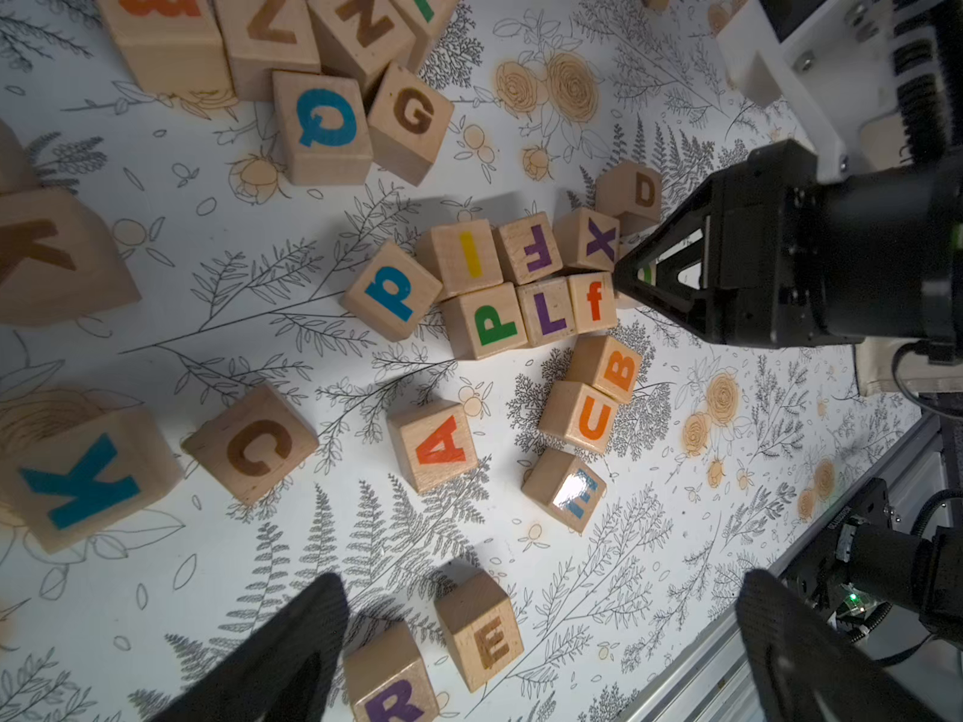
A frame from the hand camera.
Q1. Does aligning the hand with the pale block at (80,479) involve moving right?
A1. No.

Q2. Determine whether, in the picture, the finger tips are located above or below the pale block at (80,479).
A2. Below.

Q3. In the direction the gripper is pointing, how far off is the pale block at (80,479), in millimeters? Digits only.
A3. 31

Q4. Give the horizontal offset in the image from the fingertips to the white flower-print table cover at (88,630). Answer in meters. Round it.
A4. 0.16 left

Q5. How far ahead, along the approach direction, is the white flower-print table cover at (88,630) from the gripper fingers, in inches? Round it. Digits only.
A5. 1

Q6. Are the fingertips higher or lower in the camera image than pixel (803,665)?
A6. Higher.

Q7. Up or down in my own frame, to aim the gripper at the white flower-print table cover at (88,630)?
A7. down

